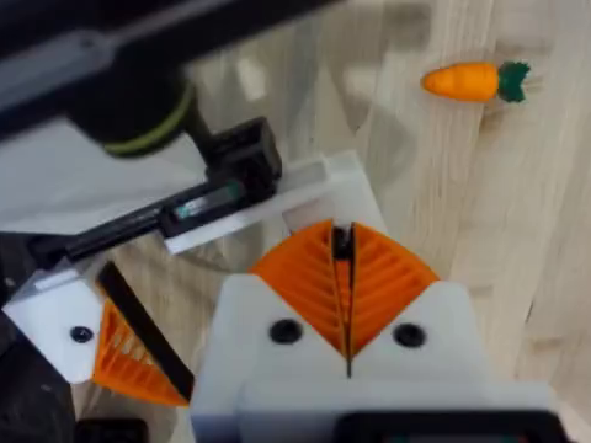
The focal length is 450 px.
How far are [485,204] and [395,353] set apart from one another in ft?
0.974

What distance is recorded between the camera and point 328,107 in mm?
354

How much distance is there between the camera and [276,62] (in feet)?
1.117

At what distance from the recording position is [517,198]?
1.260 feet

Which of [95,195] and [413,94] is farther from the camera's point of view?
[413,94]

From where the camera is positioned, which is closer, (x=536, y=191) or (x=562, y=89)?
(x=562, y=89)

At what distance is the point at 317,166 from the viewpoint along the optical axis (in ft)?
0.623

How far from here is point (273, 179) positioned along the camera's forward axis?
18.2cm

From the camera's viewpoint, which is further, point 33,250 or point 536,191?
point 536,191

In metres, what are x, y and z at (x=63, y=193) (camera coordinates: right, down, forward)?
(-0.068, -0.008, 0.139)

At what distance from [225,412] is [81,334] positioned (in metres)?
0.138

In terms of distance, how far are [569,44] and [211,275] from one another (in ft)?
1.163

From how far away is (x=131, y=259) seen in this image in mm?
407

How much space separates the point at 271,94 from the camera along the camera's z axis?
35.0 centimetres

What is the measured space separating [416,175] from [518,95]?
100 millimetres

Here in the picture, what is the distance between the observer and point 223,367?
0.127 metres

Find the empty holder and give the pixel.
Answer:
(308,190)

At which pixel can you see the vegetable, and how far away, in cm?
[473, 81], 32.1 cm

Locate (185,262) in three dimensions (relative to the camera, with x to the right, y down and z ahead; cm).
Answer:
(-9.6, 3.6, 41.0)
